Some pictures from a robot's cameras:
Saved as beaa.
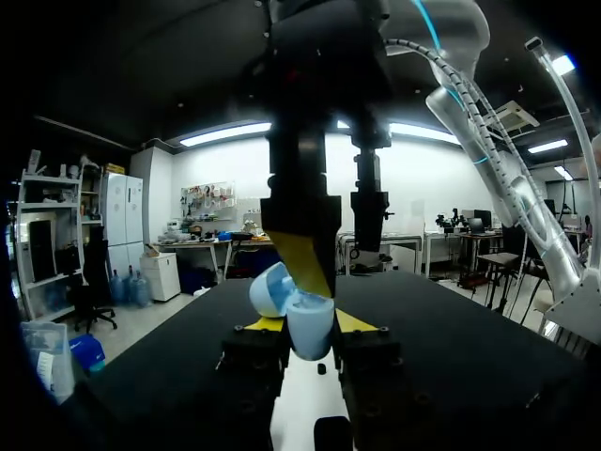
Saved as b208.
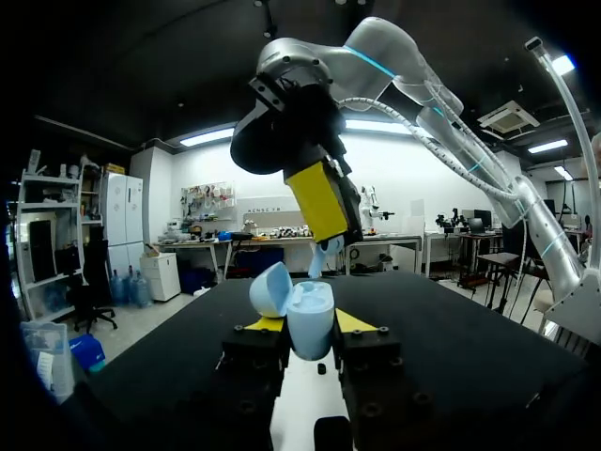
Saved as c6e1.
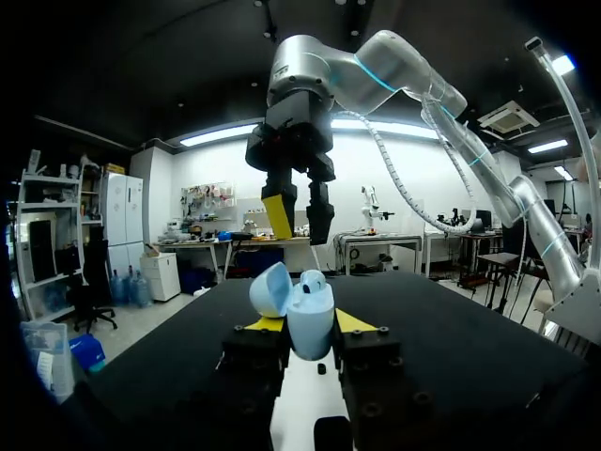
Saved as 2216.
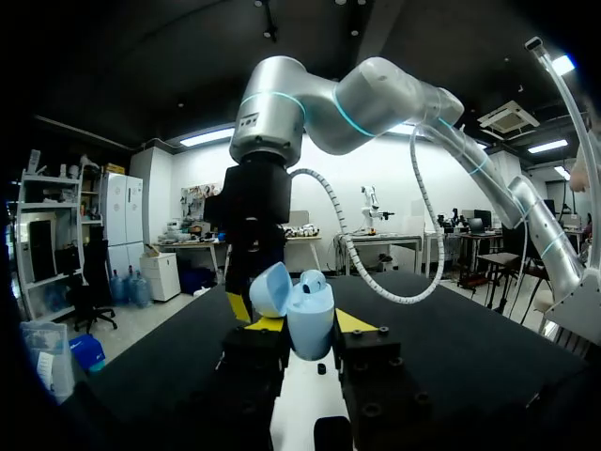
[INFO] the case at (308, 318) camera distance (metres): 0.08
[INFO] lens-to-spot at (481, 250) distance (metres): 2.50
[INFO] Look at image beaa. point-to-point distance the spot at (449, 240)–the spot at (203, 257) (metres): 4.37
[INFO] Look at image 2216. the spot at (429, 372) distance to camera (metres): 0.18
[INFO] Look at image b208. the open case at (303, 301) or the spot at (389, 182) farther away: spot at (389, 182)
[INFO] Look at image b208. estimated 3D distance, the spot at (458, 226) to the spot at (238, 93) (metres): 4.27
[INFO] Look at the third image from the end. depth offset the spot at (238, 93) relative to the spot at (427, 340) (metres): 2.24
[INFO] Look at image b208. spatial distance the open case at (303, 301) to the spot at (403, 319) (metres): 0.33
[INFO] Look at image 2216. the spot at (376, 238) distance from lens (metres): 2.24
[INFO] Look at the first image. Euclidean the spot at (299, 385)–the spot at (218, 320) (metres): 0.24
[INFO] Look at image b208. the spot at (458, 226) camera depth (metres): 2.67
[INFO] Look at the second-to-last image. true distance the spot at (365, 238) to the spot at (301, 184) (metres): 1.44
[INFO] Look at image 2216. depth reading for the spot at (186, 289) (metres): 2.38
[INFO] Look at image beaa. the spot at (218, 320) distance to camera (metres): 0.35
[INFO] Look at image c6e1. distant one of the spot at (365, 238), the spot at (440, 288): spot at (365, 238)
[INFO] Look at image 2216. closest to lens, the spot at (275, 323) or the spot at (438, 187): spot at (275, 323)
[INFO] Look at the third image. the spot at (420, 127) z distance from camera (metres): 2.57
